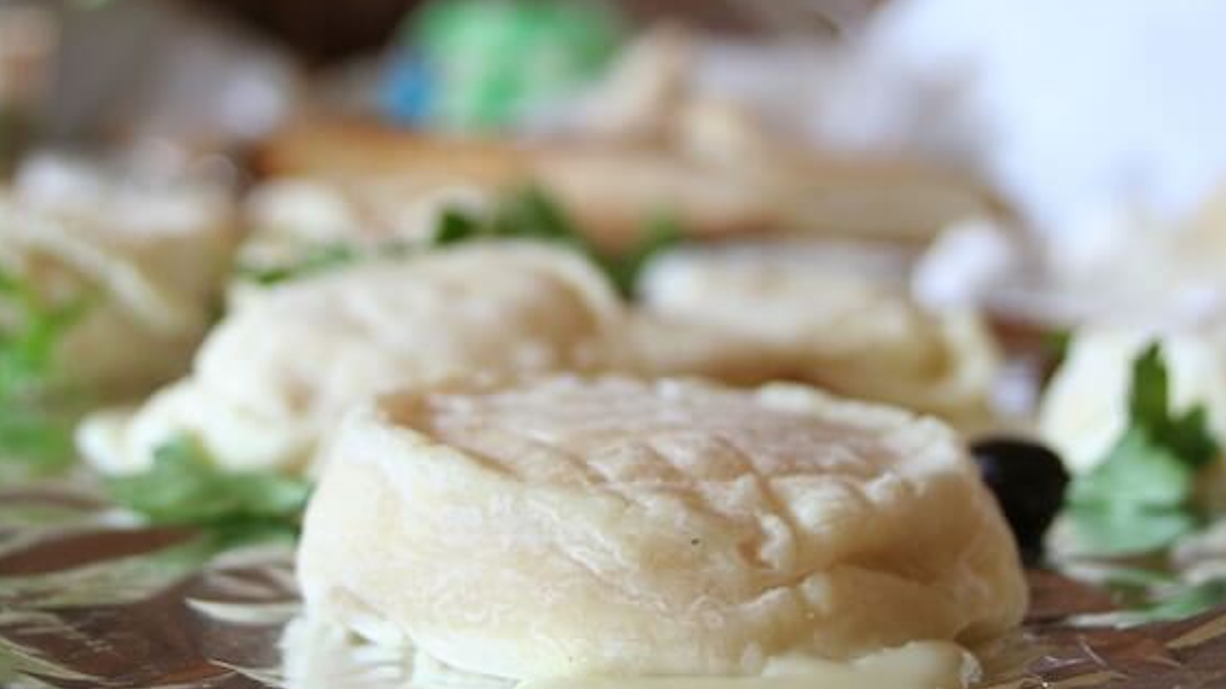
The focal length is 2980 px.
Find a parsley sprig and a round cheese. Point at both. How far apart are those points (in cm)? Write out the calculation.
Parsley sprig: at (496, 225), depth: about 54.6 cm
Round cheese: at (651, 528), depth: about 33.9 cm
Offset in the image plane: about 4.0 cm
Depth offset = 54.6 - 33.9 = 20.7 cm
Straight-line distance = sqrt(offset in the image plane^2 + depth offset^2) = sqrt(4.0^2 + 20.7^2) = 21.1 cm
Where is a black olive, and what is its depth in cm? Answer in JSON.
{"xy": [1024, 487], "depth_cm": 39.5}
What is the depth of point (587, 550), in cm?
33.9
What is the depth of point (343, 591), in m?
0.355
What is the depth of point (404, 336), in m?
0.419
